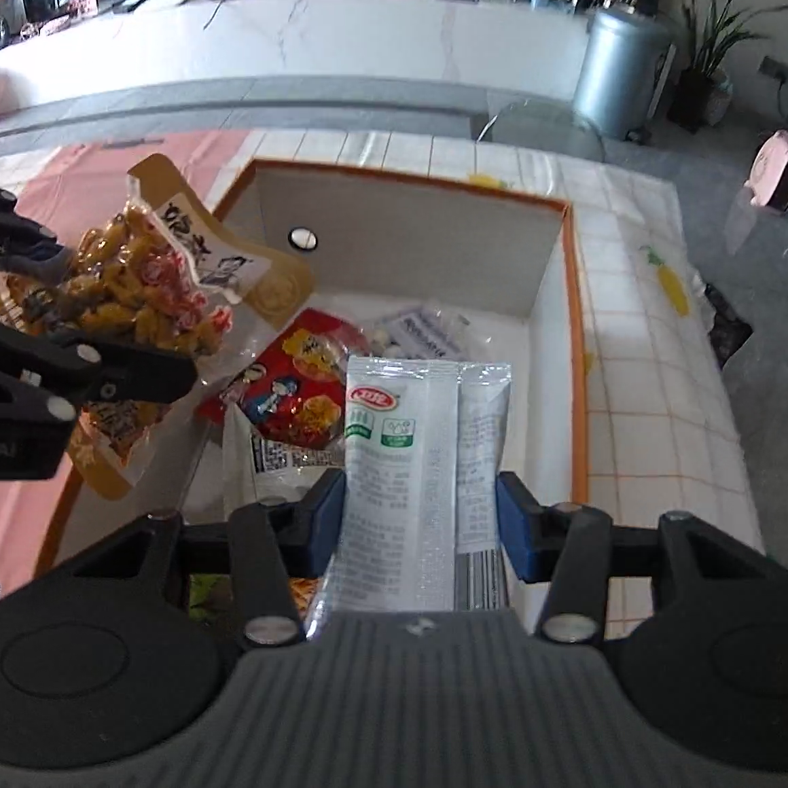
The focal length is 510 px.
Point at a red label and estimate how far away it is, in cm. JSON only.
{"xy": [370, 397], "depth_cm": 16.3}
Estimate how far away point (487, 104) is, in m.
1.538
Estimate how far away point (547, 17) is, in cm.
138.2
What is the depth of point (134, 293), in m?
0.165
